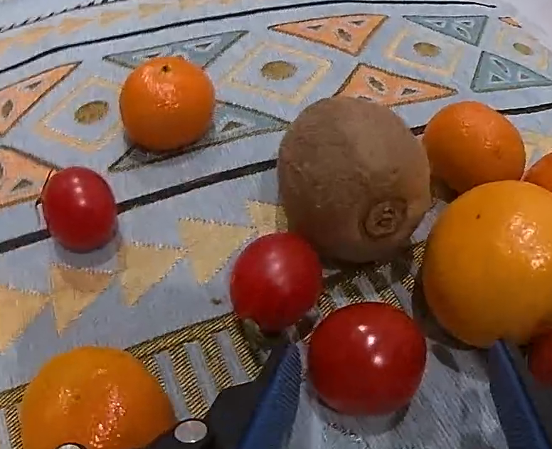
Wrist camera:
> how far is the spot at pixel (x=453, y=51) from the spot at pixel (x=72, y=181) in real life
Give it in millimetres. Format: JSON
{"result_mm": 237}
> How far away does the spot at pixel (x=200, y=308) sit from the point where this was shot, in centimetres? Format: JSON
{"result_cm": 14.3}
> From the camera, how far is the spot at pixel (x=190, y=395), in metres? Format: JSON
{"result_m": 0.124}
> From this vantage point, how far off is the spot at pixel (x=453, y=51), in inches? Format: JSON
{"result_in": 10.0}
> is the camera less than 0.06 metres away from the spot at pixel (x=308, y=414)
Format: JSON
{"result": false}
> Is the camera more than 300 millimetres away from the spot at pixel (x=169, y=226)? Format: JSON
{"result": false}
